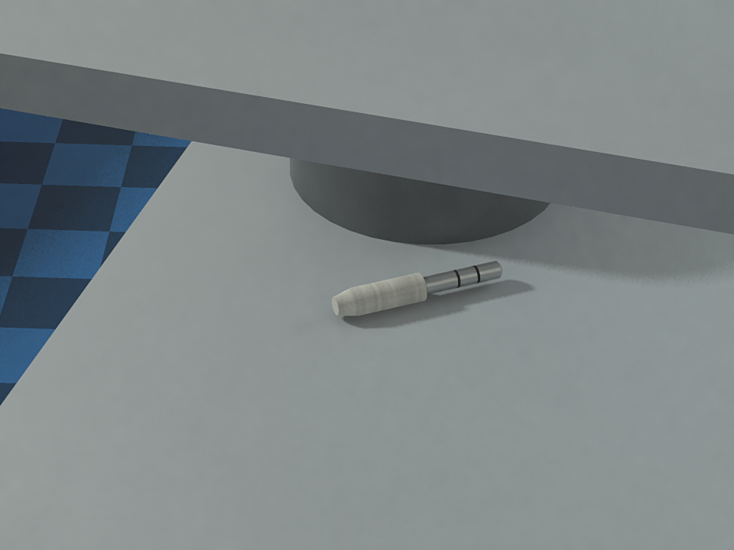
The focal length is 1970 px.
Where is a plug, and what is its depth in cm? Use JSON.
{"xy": [409, 289], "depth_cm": 67.6}
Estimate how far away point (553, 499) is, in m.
0.601
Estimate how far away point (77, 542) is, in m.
0.583
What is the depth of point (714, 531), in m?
0.591
